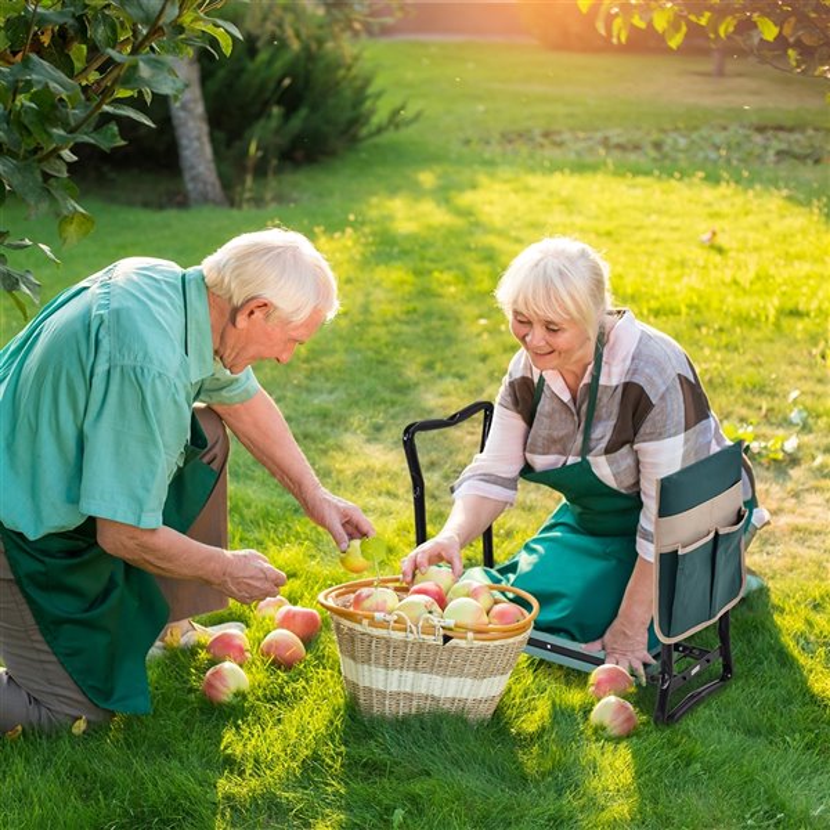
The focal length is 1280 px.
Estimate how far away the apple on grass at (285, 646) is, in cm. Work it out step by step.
Edges: (266, 635), (301, 661)
Physical size ≈ 12.6 cm
Size in the image = sqrt((301 - 266)^2 + (661 - 635)^2) = 44 px
Distance = focal length * physical size / size in the image = 1280 * 12.6 / 44 = 366.5 cm
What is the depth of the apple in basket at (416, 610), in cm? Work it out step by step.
Edges: (397, 612), (435, 601)
Physical size ≈ 9.9 cm
Size in the image = sqrt((435 - 397)^2 + (612 - 601)^2) = 40 px
Distance = focal length * physical size / size in the image = 1280 * 9.9 / 40 = 316.8 cm
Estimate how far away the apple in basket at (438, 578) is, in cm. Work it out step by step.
Edges: (418, 572), (455, 582)
Physical size ≈ 10.6 cm
Size in the image = sqrt((455 - 418)^2 + (582 - 572)^2) = 38 px
Distance = focal length * physical size / size in the image = 1280 * 10.6 / 38 = 357.1 cm
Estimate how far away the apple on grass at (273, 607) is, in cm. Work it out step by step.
Edges: (256, 615), (286, 598)
Physical size ≈ 10.6 cm
Size in the image = sqrt((286 - 256)^2 + (615 - 598)^2) = 34 px
Distance = focal length * physical size / size in the image = 1280 * 10.6 / 34 = 399.1 cm
